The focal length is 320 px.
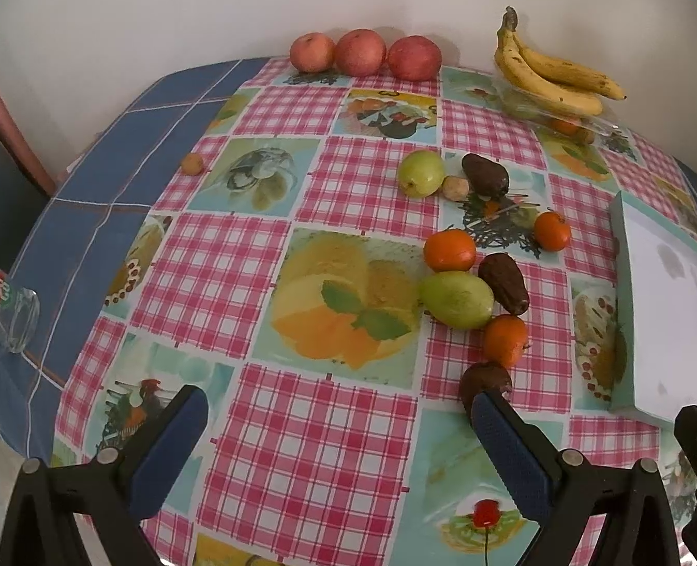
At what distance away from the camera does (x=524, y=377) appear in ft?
0.662

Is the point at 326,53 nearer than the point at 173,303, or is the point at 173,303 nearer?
the point at 173,303

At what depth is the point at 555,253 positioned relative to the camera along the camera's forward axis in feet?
0.817

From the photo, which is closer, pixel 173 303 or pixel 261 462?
pixel 261 462

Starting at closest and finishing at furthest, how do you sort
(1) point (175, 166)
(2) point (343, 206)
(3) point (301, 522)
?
(3) point (301, 522) → (2) point (343, 206) → (1) point (175, 166)

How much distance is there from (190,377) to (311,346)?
0.319ft

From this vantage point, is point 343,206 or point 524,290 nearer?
point 524,290

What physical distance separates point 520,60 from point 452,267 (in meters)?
0.309

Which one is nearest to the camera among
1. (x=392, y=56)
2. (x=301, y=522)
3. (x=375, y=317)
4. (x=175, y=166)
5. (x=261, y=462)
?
(x=301, y=522)

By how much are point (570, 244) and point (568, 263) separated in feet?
0.089

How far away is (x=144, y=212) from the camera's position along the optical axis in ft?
0.976

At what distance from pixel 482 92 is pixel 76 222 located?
608 millimetres

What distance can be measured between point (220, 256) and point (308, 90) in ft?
0.927

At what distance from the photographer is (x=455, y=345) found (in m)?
0.217

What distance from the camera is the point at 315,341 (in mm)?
223

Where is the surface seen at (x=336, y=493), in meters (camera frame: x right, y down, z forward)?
(-0.007, 0.133, 0.169)

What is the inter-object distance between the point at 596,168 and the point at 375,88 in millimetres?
320

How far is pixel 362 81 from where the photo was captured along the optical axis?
40.1 cm

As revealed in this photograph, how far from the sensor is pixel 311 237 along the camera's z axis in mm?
265

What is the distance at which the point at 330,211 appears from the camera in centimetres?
27.9

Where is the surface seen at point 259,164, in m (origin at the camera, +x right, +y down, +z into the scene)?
(-0.095, -0.129, 0.318)

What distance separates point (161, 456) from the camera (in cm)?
6.6

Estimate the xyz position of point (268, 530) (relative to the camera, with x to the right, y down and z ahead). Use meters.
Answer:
(-0.051, 0.160, 0.155)
